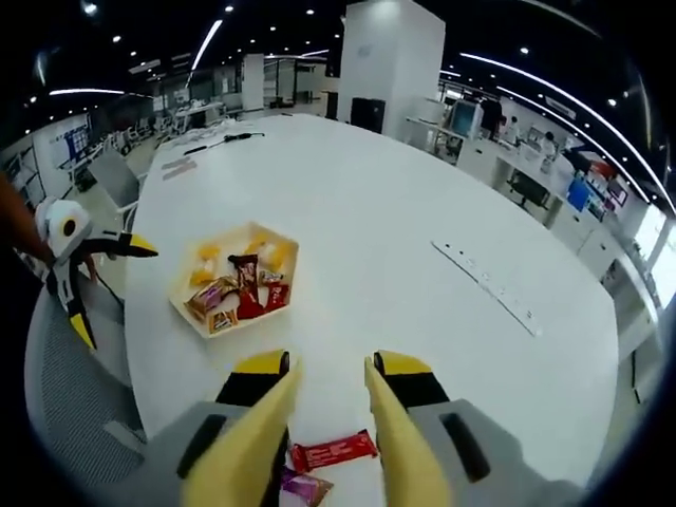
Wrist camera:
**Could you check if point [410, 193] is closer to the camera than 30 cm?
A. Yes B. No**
B. No

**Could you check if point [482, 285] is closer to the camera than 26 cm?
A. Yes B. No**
B. No

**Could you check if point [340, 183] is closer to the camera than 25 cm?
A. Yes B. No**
B. No

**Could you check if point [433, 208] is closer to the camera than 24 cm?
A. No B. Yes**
A. No

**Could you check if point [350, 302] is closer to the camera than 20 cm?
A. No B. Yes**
A. No

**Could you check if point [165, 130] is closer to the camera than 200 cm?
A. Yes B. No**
B. No

